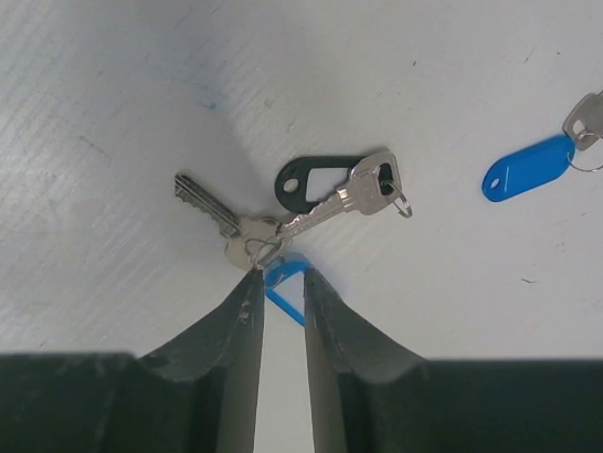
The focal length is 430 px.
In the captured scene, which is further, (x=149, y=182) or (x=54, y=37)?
(x=149, y=182)

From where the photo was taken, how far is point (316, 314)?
0.331ft

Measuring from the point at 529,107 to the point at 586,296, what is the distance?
0.543 ft

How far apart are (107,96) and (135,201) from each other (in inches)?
1.35

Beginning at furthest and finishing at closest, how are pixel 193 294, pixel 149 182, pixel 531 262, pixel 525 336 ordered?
1. pixel 525 336
2. pixel 531 262
3. pixel 193 294
4. pixel 149 182

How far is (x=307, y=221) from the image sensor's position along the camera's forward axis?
0.166m

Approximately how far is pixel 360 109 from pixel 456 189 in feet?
0.212

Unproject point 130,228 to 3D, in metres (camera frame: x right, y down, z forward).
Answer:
(-0.057, 0.001, 0.142)

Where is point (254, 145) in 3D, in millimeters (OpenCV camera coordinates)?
(-16, -27, 144)

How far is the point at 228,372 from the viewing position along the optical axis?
62mm

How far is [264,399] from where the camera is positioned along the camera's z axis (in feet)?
0.709

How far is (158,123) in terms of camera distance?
0.128 m

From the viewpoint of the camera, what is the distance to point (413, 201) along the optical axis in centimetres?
18.4

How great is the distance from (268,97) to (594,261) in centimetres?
23.4

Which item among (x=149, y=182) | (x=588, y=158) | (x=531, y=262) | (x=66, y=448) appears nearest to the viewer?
(x=66, y=448)

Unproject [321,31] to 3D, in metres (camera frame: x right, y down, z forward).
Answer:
(0.006, -0.060, 0.133)

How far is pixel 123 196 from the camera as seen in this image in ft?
0.446

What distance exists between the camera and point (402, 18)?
14.0 cm

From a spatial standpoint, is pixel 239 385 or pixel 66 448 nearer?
pixel 66 448

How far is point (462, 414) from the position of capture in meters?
0.031

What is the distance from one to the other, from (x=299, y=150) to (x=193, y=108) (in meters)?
0.040

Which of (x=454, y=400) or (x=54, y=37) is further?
(x=54, y=37)
